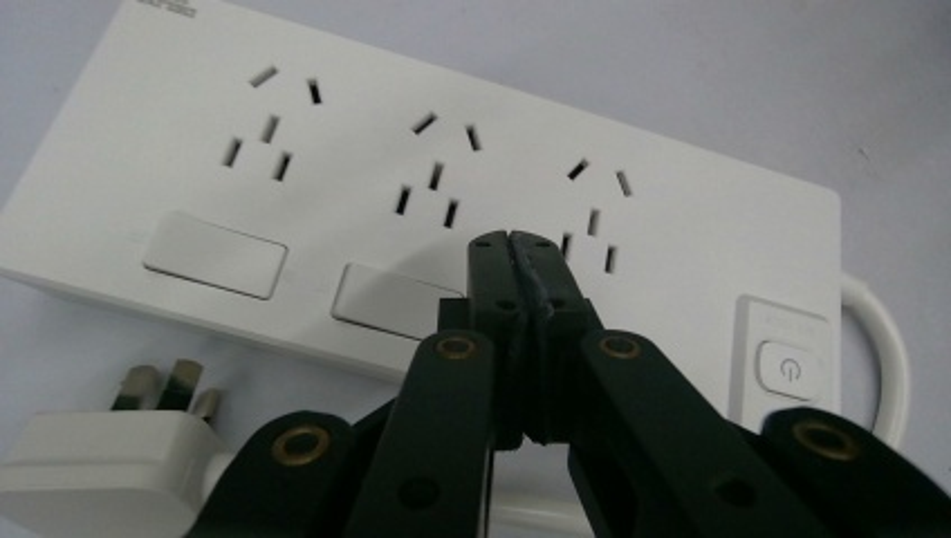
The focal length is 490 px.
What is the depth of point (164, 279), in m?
0.111
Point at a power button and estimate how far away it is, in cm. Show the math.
Location: (788, 364)
Edge pixels: (783, 392), (794, 349)
Size in the image = sqrt((794 - 783)^2 + (392 - 349)^2) = 44 px
True size: about 1.2 cm
Distance = focal length * true size / size in the image = 490 * 1.2 / 44 = 13.4 cm
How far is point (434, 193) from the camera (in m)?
0.126
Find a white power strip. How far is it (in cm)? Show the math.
Location: (274, 169)
Edge pixels: (56, 125), (837, 330)
Size in the image = sqrt((837 - 56)^2 + (330 - 125)^2) = 807 px
True size: about 20.9 cm
Distance = focal length * true size / size in the image = 490 * 20.9 / 807 = 12.7 cm
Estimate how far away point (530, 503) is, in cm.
11.0
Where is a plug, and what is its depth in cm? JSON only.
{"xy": [106, 474], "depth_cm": 8.8}
